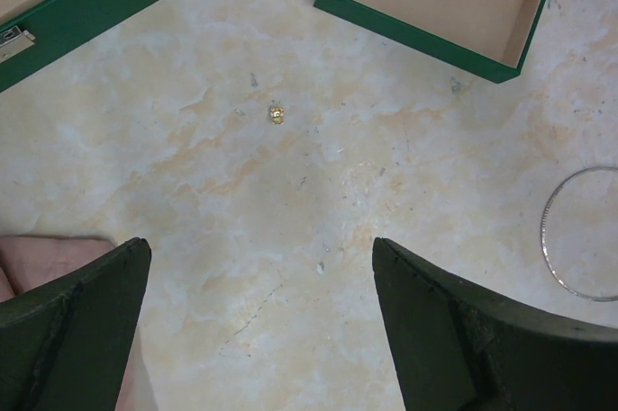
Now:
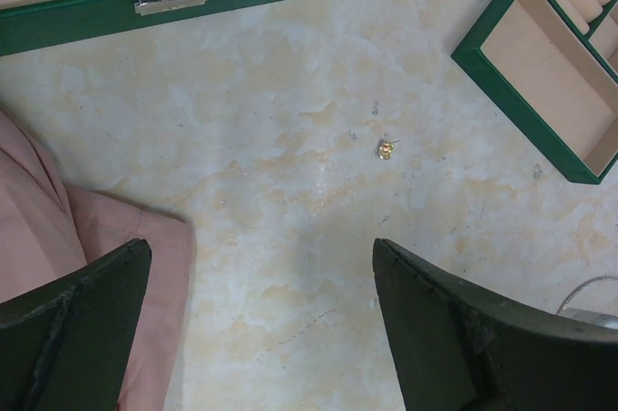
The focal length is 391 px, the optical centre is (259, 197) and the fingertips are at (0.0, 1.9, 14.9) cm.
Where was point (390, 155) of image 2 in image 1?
[284, 119]
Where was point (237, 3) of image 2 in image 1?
[88, 33]
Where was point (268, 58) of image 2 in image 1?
[134, 71]
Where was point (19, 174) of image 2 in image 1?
out of view
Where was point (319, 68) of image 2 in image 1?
[185, 63]
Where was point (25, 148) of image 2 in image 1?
out of view
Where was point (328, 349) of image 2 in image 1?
[289, 326]
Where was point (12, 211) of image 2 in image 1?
out of view
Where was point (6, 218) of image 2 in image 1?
out of view
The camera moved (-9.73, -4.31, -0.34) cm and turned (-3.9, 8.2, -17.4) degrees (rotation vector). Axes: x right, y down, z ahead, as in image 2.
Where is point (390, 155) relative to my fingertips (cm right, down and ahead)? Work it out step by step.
Match in image 1: (284, 119)
Lens distortion: small
With the camera's turn undone = (284, 119) rotated by (3.9, -8.2, 17.4) degrees = (255, 94)
Disparity in x = 255 - 390 = -135 px
Pixels from centre = 255 - 259 = -4 px
Depth = (focal length * move right - pixels from centre * move ahead) / disparity = (391 * (-9.73) - (-4) * (-0.34)) / (-135) = (-3804.43 - 1.36) / (-135) = -3805.79 / (-135) = 28.2 cm
Right of the camera = (x - centre x) * depth / focal length = (390 - 259) * 28.2 / 391 = 9.4 cm
Down from the camera = (y - centre y) * depth / focal length = (155 - 197) * 28.2 / 391 = -3.0 cm
From the fingertips = (right, down, depth) - fingertips = (9.4, -3.0, 28.2) - (0.0, 1.9, 14.9) = (9.4, -4.9, 13.3) cm
Is that point where the fingertips would close? no
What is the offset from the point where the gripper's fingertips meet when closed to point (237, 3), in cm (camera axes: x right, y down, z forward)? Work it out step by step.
Match in image 1: (88, 33)
Lens distortion: small
With the camera's turn undone = (88, 33) rotated by (3.9, -8.2, 17.4) degrees = (79, -70)
Disparity in x = 79 - 237 = -158 px
Pixels from centre = 79 - 259 = -180 px
Depth = (focal length * move right - pixels from centre * move ahead) / disparity = (391 * (-9.73) - (-180) * (-0.34)) / (-158) = (-3804.43 - 61.2) / (-158) = -3865.63 / (-158) = 24.5 cm
Right of the camera ≈ -1.4 cm
Down from the camera ≈ -12.4 cm
From the fingertips = (right, down, depth) - fingertips = (-1.4, -12.4, 24.5) - (0.0, 1.9, 14.9) = (-1.4, -14.3, 9.6) cm
Is that point where the fingertips would close? no
